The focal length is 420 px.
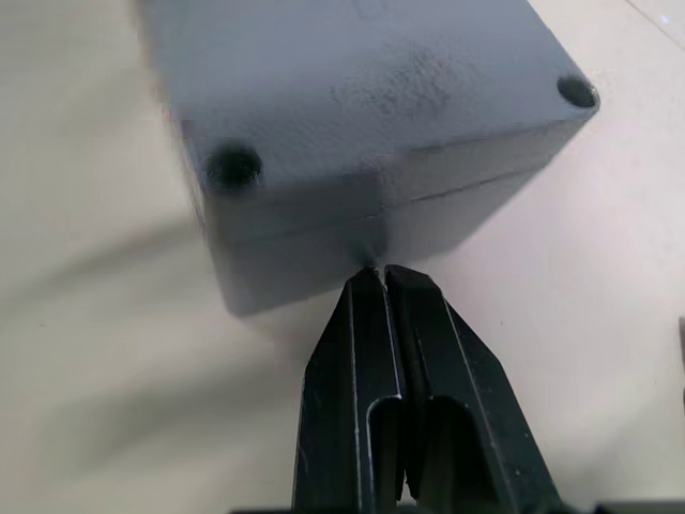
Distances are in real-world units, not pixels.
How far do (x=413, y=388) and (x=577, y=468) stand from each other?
0.216ft

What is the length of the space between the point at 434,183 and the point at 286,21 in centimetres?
3.5

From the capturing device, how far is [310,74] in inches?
2.48

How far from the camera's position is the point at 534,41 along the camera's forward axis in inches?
2.82

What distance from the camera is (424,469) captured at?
0.203 feet

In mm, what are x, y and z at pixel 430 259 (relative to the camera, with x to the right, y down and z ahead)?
(22, 2, 106)

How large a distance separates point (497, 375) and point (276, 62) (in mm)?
58

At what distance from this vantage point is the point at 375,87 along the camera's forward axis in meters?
0.063

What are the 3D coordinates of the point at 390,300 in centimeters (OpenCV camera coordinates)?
(0.9, 1.0, 8.3)

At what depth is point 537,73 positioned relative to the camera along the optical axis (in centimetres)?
6.8

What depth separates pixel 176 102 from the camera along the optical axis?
58mm

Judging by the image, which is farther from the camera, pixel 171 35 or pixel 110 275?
pixel 110 275

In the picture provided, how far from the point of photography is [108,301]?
9.4 cm

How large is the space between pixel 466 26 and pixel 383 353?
0.058 metres

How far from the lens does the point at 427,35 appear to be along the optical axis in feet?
0.231

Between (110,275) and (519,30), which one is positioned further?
(110,275)

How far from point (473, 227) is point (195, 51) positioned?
70 millimetres

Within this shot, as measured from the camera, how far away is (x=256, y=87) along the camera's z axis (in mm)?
61

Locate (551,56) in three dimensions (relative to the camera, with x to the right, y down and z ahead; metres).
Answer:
(0.036, -0.033, 0.072)
